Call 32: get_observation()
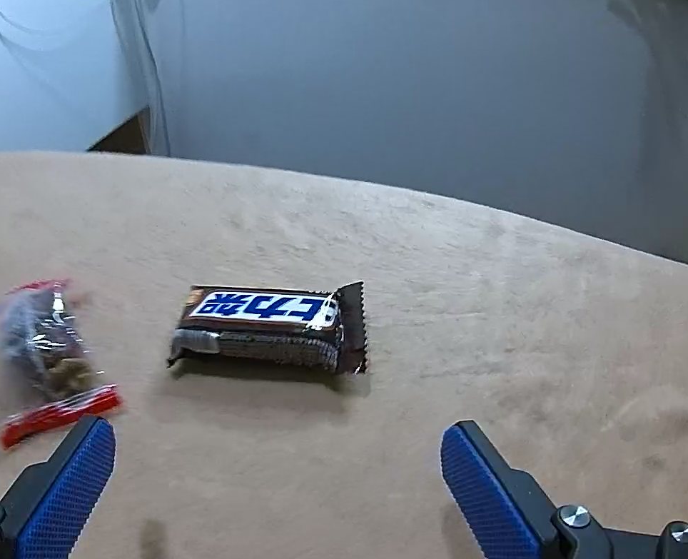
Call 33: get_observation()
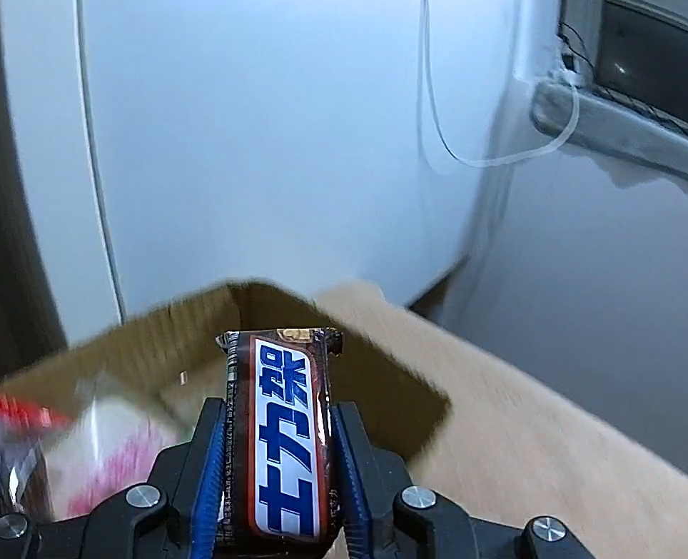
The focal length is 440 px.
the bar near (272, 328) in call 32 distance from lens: 0.162m
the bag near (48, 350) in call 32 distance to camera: 0.143m
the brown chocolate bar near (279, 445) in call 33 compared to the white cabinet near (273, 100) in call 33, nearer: the brown chocolate bar
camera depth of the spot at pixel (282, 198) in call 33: 0.323m
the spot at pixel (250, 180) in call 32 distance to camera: 0.273m
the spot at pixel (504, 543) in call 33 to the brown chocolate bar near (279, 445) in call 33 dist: 0.055m
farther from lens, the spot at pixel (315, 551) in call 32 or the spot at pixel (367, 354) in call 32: the spot at pixel (367, 354) in call 32
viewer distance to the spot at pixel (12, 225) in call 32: 0.238m
